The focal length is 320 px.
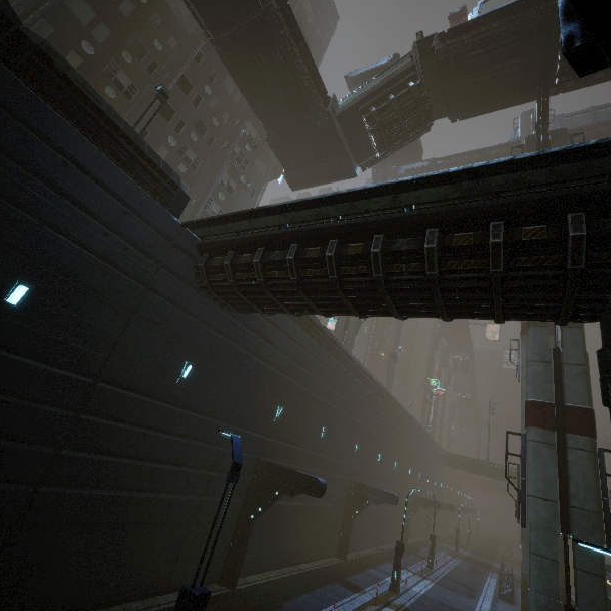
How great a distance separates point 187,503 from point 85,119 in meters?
13.4

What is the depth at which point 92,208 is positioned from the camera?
946cm

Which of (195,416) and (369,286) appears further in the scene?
(195,416)

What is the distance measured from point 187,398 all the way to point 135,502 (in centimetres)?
353

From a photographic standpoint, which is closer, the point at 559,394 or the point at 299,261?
the point at 299,261

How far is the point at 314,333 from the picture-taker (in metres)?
20.6

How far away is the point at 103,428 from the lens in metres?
9.78

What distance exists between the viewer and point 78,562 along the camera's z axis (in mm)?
9463

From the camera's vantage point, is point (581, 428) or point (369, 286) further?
point (581, 428)

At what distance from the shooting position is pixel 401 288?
28.5 ft

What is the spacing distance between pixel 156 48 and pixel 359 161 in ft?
54.2

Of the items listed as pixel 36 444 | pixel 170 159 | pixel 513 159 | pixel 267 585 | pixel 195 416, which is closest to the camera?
pixel 513 159

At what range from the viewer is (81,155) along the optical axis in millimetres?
9207

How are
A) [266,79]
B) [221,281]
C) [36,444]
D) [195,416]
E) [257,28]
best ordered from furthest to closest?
[266,79], [257,28], [195,416], [221,281], [36,444]

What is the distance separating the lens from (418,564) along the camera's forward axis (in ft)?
91.2

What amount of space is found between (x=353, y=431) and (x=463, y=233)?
69.6 ft

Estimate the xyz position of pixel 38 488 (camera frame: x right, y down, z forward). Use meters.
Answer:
(-7.01, 4.81, 8.65)

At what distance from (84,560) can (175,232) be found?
34.3ft

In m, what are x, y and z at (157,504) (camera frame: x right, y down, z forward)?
(-5.09, 6.88, 11.28)

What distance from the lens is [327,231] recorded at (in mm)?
9302

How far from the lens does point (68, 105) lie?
9.31m

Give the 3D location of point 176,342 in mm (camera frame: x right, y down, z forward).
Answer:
(-4756, 1362, 12079)

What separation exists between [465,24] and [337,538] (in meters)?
34.1
